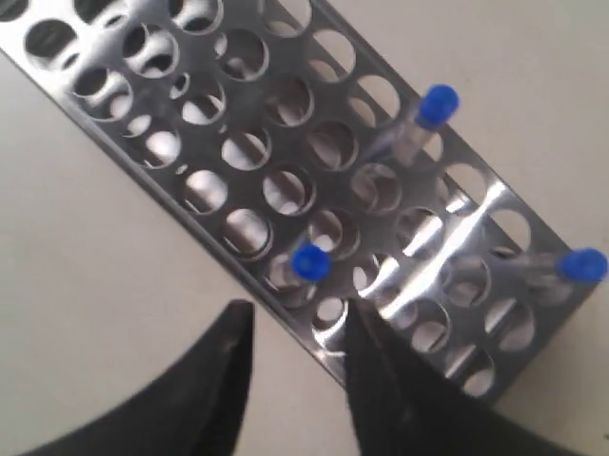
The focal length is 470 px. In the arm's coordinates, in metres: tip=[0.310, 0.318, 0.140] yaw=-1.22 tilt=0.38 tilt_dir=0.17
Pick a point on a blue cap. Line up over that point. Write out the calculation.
Blue cap: at (311, 262)
Where the gripper would land: (286, 289)
Error right in the image ≈ 0.006 m
Error up in the image ≈ 0.015 m
Image right, in the arm's axes = (cos(yaw), sin(yaw)) = (cos(-1.22), sin(-1.22)) = (0.344, -0.939)
Image up, in the arm's axes = (-sin(yaw), cos(yaw)) = (0.939, 0.344)
Move = error right × image right + error up × image up = 0.006 × (0.344, -0.939) + 0.015 × (0.939, 0.344) = (0.016, 0.000) m
New position = tip + move = (0.310, 0.318) + (0.016, 0.000) = (0.326, 0.318) m
Distance to move = √(0.016² + 0.000²) = 0.016 m
Lined up already (within 0.02 m)? 0.016 < 0.02, so yes
